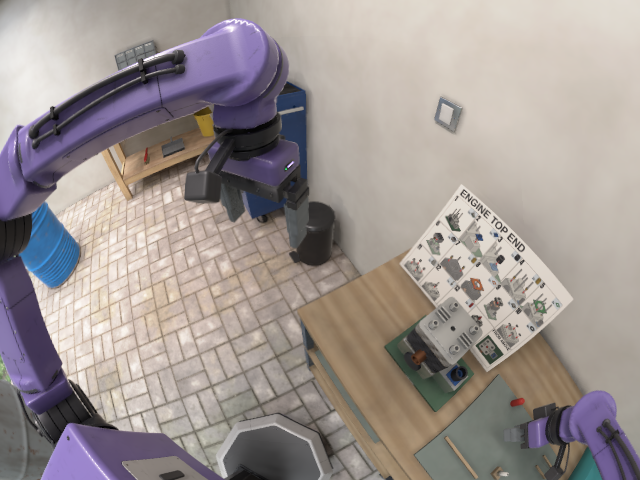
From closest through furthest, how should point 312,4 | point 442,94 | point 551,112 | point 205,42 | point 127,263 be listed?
point 205,42 → point 551,112 → point 442,94 → point 312,4 → point 127,263

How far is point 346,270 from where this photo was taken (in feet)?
5.63

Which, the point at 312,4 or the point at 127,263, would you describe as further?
the point at 127,263

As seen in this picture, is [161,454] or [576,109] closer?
[161,454]

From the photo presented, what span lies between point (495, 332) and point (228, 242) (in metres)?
1.75

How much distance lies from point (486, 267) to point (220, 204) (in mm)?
2038

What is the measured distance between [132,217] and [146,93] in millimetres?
2488

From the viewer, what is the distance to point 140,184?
232.6 cm

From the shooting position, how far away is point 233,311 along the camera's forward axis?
150.8cm

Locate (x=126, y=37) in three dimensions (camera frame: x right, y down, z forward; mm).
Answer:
(-1851, -1938, 1436)

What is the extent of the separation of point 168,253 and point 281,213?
0.96 m

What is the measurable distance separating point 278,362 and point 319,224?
814 millimetres

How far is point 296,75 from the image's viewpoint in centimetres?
135.1

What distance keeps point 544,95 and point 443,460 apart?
0.89 m

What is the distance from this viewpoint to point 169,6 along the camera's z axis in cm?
145.3

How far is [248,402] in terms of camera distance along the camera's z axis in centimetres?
116.6

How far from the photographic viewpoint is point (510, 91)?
0.45 metres

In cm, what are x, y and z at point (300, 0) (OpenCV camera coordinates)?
(-10.2, -125.4, 94.6)

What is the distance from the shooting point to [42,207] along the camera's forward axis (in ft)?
4.01

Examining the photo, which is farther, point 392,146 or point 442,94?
point 392,146

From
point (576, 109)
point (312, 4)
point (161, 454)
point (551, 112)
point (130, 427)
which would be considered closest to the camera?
point (161, 454)

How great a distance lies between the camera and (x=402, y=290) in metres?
0.71

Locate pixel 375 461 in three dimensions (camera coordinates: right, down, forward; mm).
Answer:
(259, 1032, 880)
